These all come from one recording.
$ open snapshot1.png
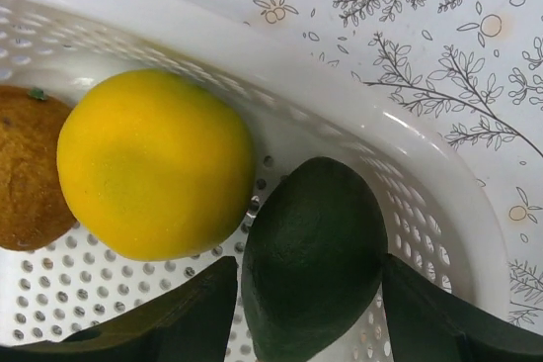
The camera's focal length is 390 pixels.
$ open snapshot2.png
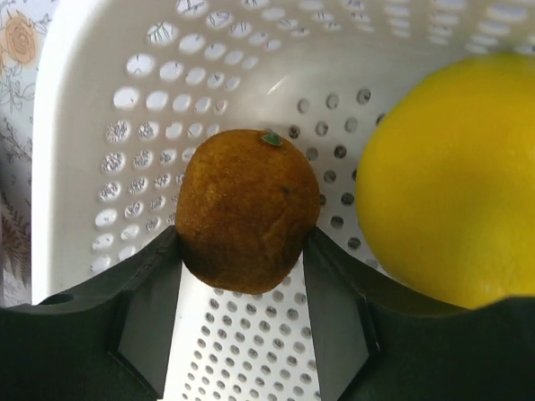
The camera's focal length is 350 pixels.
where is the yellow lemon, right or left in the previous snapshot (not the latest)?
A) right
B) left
B)
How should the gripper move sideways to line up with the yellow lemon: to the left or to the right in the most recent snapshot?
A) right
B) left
A)
